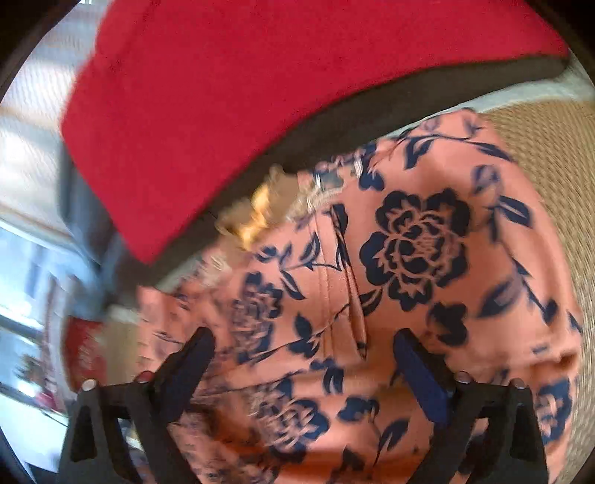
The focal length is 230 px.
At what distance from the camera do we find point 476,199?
0.107 m

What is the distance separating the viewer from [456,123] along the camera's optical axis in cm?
12.2

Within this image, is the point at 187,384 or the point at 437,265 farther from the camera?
the point at 437,265

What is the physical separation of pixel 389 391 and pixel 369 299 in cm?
6.5

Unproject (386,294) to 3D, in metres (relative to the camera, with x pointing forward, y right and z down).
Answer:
(0.142, 0.056, 0.024)

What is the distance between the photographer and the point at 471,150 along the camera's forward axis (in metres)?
0.112

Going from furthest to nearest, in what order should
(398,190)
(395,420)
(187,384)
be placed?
(398,190), (395,420), (187,384)

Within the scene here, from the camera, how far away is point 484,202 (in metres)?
0.102

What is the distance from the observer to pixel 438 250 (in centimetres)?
12.3

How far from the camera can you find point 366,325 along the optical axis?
145 mm

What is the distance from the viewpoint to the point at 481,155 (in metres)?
0.106

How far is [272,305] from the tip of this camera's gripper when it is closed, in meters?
0.077

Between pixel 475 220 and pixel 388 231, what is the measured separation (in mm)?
62

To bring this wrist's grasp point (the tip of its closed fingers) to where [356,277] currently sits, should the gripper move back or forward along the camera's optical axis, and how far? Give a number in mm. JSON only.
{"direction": "forward", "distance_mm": 31}

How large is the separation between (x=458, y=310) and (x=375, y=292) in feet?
0.191

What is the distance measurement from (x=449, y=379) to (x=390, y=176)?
14.5 centimetres

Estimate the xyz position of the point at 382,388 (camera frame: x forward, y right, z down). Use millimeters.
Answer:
(125, 53, 84)

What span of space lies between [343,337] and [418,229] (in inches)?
3.49

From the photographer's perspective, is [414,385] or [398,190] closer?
[414,385]

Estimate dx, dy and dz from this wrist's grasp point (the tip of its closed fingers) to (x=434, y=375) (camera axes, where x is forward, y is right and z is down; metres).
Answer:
(-0.060, 0.051, 0.009)

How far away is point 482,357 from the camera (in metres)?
0.087

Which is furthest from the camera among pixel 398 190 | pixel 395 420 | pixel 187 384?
pixel 398 190

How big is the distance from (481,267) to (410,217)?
60 millimetres

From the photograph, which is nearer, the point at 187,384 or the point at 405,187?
the point at 187,384

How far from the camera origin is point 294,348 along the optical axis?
17.3cm

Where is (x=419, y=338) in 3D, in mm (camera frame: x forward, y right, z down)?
(117, 70, 48)

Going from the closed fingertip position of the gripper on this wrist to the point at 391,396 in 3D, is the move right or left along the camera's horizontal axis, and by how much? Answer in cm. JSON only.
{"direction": "right", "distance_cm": 5.7}
